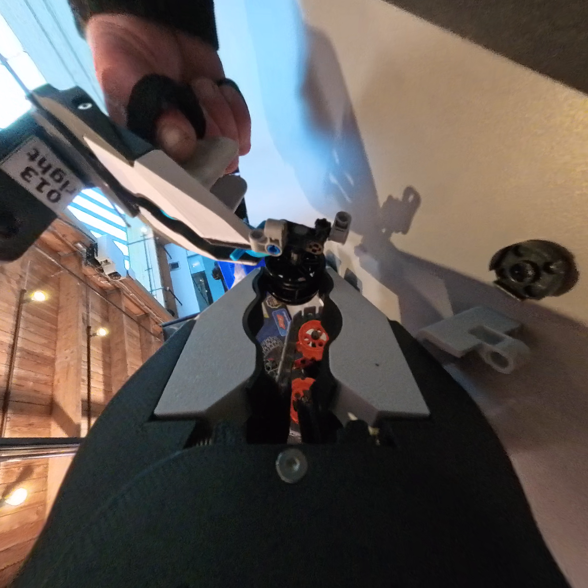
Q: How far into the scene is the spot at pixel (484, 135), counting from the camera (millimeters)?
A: 67 mm.
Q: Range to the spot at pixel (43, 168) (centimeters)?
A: 15.9 cm.
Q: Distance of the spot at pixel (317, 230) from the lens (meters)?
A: 0.109 m.
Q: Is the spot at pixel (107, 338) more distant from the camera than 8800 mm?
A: No.
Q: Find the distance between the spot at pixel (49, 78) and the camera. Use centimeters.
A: 390.8 cm.
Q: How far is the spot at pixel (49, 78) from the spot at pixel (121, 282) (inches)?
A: 132.7 in.
